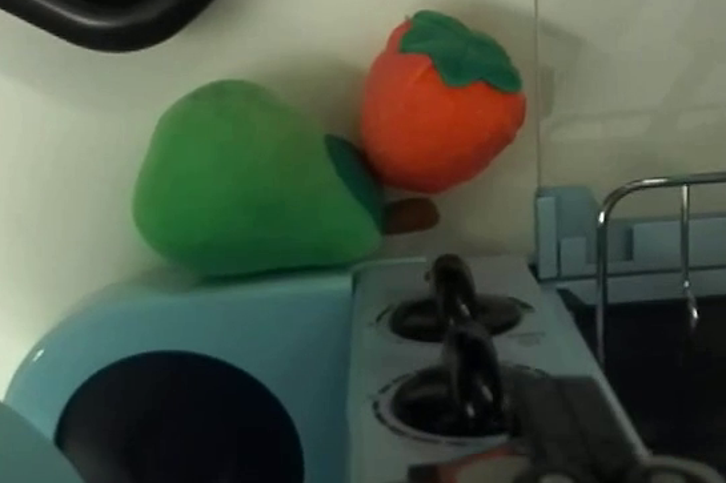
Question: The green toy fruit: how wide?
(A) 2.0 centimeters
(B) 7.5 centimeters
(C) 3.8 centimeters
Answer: (B)

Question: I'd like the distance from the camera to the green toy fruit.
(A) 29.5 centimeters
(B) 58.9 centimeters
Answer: (A)

